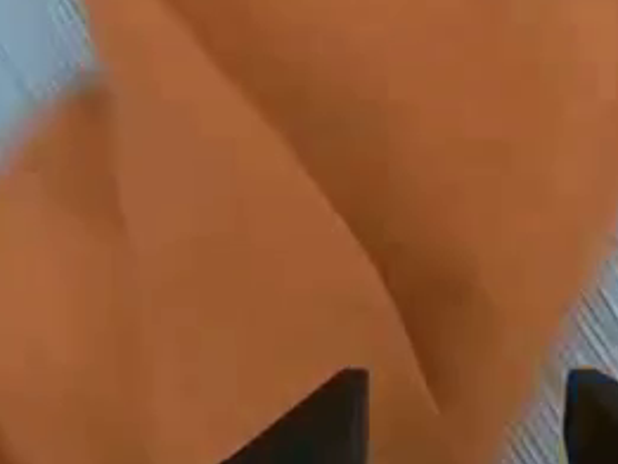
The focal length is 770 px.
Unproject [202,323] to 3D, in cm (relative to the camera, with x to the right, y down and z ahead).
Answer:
(-2.1, 1.8, 15.5)

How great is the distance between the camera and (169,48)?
0.543 feet

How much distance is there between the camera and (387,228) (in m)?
0.154

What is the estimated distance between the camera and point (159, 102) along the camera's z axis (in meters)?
0.164

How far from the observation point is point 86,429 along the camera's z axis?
16.3cm

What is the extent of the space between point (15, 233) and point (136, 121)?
0.121ft

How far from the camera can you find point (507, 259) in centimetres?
14.7

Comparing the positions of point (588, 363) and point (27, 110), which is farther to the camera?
point (27, 110)

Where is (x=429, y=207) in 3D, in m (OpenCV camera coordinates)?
(0.024, -0.005, 0.152)

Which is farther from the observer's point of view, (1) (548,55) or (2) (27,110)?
(2) (27,110)

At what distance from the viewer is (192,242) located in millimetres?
157

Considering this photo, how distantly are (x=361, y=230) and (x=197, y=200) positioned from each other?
3.3 cm

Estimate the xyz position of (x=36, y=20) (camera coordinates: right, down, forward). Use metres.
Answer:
(-0.063, -0.050, 0.191)

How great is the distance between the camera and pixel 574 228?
147mm

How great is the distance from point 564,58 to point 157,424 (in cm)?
11.1

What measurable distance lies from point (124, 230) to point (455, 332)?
71 millimetres

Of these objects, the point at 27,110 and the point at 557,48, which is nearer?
the point at 557,48

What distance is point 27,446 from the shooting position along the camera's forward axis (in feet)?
0.544

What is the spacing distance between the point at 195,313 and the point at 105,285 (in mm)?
22

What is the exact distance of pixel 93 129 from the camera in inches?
6.87

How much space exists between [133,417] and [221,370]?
0.022 meters
